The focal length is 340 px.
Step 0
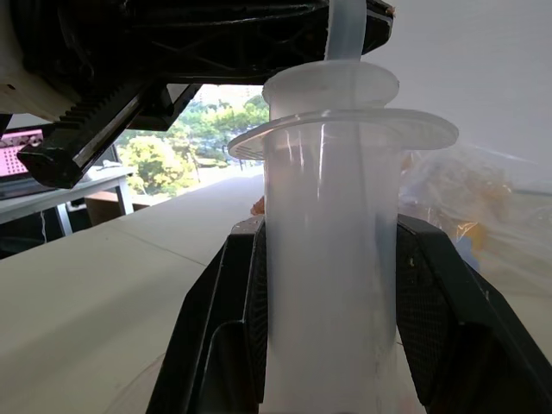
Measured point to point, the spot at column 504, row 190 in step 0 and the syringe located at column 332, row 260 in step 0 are 37cm apart.
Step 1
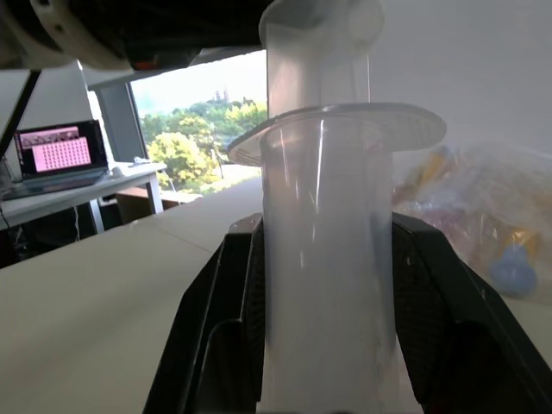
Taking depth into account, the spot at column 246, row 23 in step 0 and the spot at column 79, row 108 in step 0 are 5cm apart.
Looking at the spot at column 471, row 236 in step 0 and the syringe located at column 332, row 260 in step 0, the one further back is the spot at column 471, row 236 in step 0.
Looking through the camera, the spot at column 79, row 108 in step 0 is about 10cm away.
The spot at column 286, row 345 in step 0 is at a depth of 8cm.
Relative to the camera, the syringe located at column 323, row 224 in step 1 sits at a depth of 8cm.
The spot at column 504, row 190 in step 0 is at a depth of 37cm.
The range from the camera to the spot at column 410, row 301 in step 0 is 8cm.
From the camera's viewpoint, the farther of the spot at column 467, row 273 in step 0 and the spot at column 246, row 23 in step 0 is the spot at column 246, row 23 in step 0.
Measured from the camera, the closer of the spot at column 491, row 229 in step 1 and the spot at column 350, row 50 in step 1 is the spot at column 350, row 50 in step 1.
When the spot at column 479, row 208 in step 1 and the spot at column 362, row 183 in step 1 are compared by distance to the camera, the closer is the spot at column 362, row 183 in step 1.
